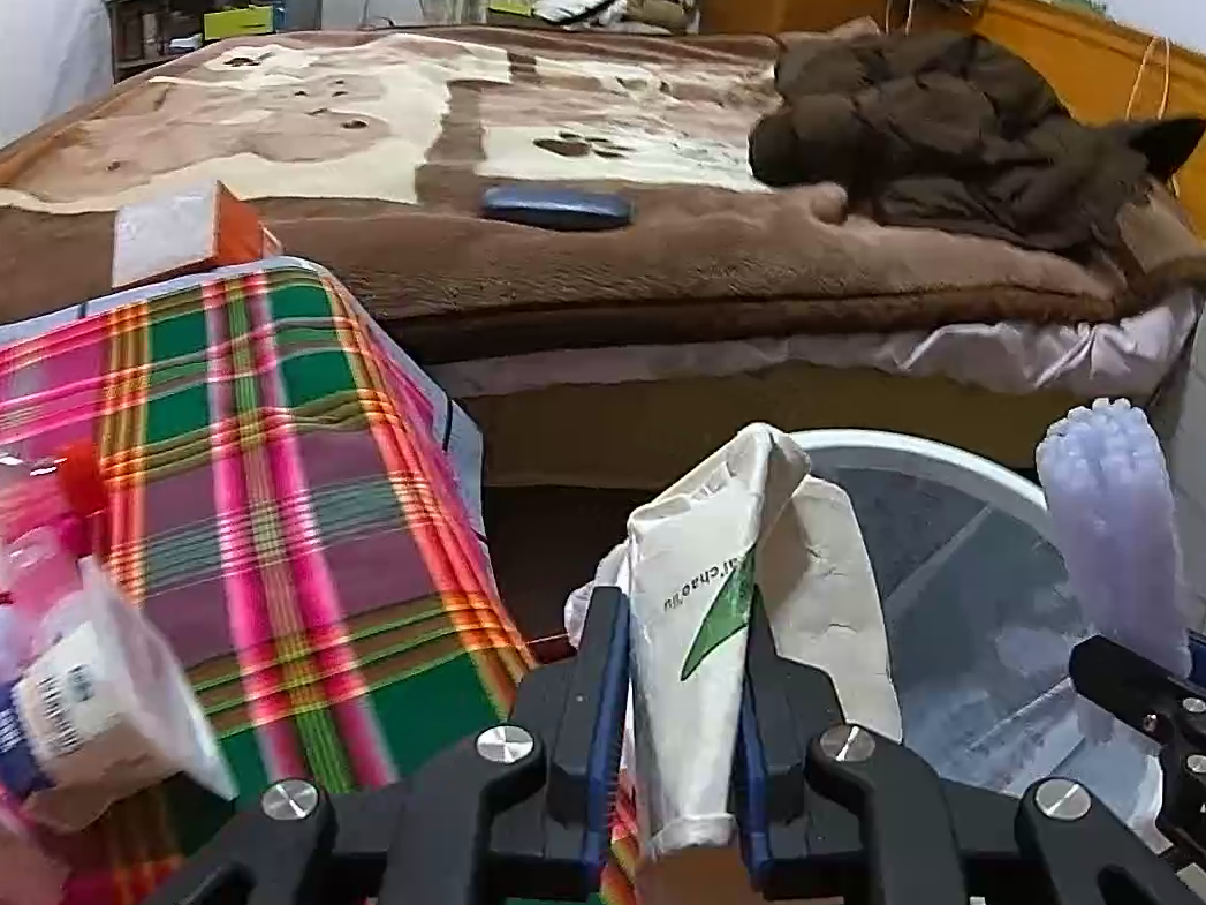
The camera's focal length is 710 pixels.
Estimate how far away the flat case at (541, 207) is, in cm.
69.1
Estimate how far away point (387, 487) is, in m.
0.267
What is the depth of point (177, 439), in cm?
26.4
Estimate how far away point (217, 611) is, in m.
0.204
